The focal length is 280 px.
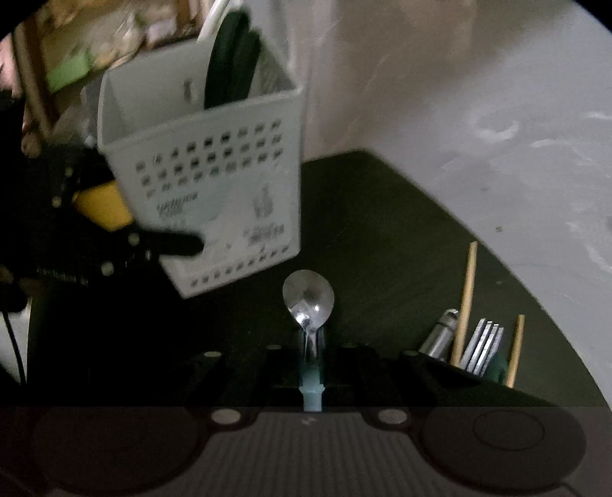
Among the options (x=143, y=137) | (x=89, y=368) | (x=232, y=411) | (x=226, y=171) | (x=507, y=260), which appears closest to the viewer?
(x=232, y=411)

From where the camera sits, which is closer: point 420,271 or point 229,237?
point 229,237

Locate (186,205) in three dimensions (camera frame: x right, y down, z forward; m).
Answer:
(-0.069, -0.033, 0.147)

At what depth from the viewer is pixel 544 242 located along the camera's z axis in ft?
0.588

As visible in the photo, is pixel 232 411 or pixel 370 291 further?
pixel 370 291

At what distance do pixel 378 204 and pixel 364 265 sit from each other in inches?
3.36

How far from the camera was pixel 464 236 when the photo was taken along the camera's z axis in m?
0.255

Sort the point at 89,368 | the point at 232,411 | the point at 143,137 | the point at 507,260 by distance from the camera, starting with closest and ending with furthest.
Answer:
1. the point at 232,411
2. the point at 143,137
3. the point at 89,368
4. the point at 507,260

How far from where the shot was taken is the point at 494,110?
0.571 feet

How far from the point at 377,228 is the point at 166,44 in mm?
848

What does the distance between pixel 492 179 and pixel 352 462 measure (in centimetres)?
25.5

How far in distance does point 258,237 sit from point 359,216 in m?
0.117

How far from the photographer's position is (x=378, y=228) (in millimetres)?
261

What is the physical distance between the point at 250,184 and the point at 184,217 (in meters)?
0.043

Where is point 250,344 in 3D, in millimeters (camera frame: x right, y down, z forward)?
(-41, 57, 189)

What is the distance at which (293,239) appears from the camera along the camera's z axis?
0.215m

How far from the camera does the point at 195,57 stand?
0.136 metres

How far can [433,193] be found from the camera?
0.284 meters

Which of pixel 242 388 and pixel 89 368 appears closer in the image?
pixel 242 388

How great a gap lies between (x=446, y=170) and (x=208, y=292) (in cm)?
25.3

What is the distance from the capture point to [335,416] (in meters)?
0.052

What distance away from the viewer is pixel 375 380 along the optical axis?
0.072m

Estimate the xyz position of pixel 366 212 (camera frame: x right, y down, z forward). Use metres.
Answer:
(0.057, -0.050, 0.274)
